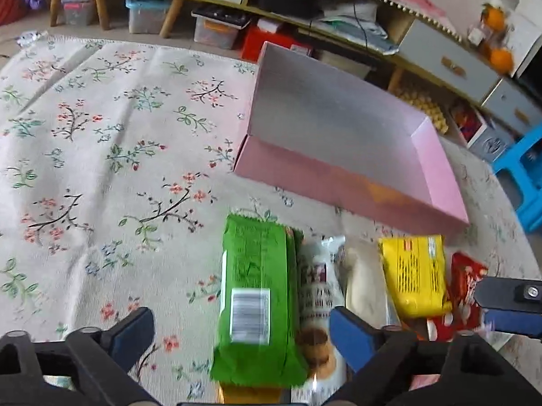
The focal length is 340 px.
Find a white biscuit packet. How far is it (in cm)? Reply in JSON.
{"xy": [318, 288], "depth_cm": 21.2}
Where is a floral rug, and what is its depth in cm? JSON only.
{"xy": [63, 152], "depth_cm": 25.2}
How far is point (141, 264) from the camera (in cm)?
22.0
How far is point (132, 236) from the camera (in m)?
0.231
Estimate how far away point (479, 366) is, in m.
0.074
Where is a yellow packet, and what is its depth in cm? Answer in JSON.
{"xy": [415, 274], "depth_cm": 23.9}
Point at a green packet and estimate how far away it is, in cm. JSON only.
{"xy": [257, 301], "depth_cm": 18.3}
